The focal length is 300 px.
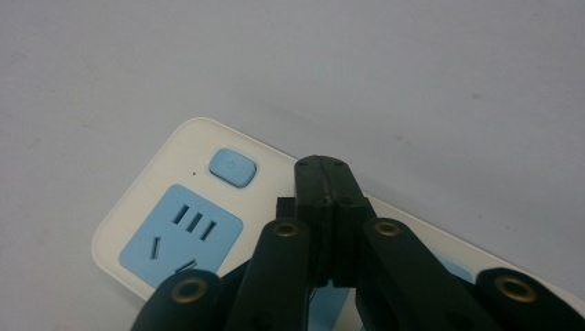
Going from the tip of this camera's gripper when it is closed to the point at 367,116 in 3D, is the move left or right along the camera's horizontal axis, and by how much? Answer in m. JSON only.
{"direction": "right", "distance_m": 0.031}

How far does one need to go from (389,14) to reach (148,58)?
0.153m

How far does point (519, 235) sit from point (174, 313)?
14.4 cm

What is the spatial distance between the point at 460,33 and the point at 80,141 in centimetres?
22.7

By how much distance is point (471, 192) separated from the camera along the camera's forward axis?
0.140m

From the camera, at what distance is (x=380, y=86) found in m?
0.167

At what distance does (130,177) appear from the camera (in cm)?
15.1

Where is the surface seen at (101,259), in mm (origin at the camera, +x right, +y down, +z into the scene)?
(-68, 34, 106)

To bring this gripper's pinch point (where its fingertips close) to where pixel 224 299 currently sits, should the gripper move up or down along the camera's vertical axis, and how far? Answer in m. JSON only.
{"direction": "down", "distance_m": 0.020}

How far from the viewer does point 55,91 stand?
0.176 m

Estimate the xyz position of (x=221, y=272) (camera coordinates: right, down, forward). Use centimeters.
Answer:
(-2.4, 3.6, 10.2)

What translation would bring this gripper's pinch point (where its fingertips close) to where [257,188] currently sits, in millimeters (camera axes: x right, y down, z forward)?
(-22, 2, 1)

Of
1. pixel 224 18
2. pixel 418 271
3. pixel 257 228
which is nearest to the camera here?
pixel 418 271

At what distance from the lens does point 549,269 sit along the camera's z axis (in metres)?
0.125

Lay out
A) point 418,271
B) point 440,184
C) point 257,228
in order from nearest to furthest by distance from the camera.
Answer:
point 418,271, point 257,228, point 440,184

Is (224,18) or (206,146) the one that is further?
(224,18)

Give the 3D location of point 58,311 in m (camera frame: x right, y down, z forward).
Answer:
(-0.099, 0.062, 0.126)

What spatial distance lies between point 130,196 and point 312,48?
12.9 centimetres

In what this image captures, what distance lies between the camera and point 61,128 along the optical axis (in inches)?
6.47

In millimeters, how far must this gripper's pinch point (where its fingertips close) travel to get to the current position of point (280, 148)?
47

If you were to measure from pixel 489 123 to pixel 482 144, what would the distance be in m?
0.014

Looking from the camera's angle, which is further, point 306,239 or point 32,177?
point 32,177

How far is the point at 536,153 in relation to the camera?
0.146 meters

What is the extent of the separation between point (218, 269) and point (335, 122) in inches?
3.72

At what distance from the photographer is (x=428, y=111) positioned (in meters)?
0.159

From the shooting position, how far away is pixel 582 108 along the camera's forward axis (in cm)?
15.5

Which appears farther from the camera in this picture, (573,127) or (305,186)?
(573,127)
